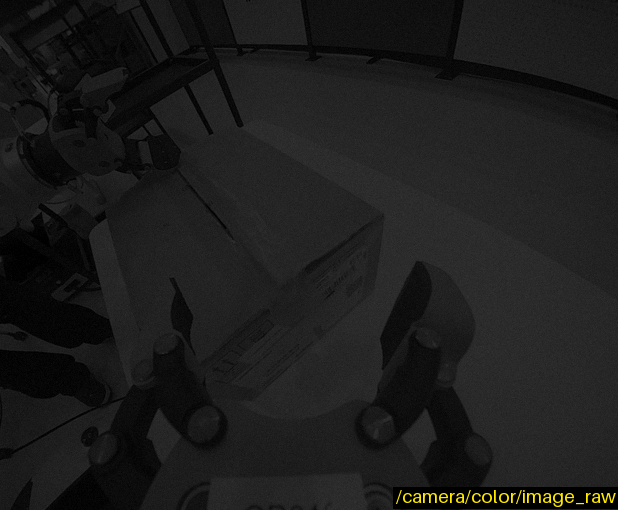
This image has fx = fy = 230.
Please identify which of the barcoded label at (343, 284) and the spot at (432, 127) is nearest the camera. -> Weighing the barcoded label at (343, 284) against the spot at (432, 127) for camera distance, the nearer is the barcoded label at (343, 284).
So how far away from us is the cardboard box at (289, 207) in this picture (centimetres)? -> The distance from the camera to the cardboard box at (289, 207) is 25.0 centimetres.
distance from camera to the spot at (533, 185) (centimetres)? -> The image puts the spot at (533, 185) at a depth of 109.4 centimetres.
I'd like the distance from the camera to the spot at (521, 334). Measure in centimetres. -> Seen from the camera, the spot at (521, 334) lies at a depth of 28.2 centimetres.
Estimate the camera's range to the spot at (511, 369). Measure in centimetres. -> The camera sees the spot at (511, 369) at a depth of 26.6 centimetres.
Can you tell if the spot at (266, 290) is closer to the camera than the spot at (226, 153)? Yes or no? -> Yes.
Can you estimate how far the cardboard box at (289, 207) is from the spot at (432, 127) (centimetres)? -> The actual distance between the spot at (432, 127) and the cardboard box at (289, 207) is close to 165.7 centimetres.
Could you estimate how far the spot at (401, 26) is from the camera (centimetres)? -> The image puts the spot at (401, 26) at a depth of 167.9 centimetres.
